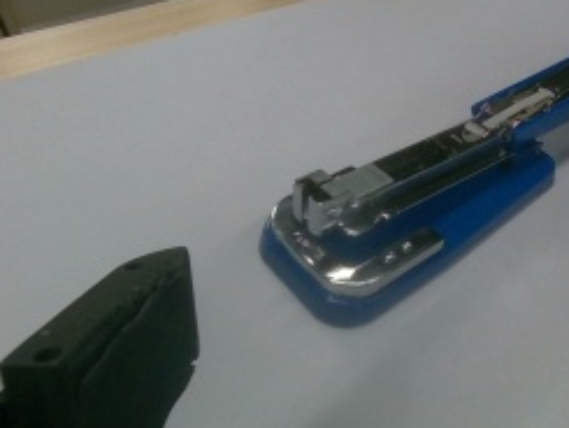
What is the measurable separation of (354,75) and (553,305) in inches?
6.89

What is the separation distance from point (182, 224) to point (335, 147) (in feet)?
0.267

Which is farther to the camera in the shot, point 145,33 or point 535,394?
point 145,33

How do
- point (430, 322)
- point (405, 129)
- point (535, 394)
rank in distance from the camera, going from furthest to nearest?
point (405, 129)
point (430, 322)
point (535, 394)

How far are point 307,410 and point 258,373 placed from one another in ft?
0.065

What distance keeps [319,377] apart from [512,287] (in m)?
0.080

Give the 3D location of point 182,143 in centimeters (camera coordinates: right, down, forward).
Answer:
(-4.7, -3.3, 24.7)

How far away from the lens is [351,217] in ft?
0.555

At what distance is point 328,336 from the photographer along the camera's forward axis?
0.546ft

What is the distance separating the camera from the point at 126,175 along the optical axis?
0.231 meters

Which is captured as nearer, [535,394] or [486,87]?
[535,394]

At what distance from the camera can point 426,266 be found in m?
0.174

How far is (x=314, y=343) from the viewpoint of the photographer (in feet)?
0.541

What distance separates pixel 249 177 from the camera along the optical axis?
227 millimetres

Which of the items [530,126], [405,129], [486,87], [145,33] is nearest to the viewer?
[530,126]

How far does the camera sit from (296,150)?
241 millimetres

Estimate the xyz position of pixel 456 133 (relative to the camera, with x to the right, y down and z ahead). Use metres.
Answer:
(0.069, -0.032, 0.196)

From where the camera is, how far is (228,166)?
0.767ft

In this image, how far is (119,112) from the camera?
0.874ft

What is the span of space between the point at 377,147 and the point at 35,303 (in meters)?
0.154

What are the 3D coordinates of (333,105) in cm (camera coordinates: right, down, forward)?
(2.7, -5.7, 26.8)

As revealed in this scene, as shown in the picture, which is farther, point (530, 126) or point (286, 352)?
point (530, 126)

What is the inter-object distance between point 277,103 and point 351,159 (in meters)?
0.059
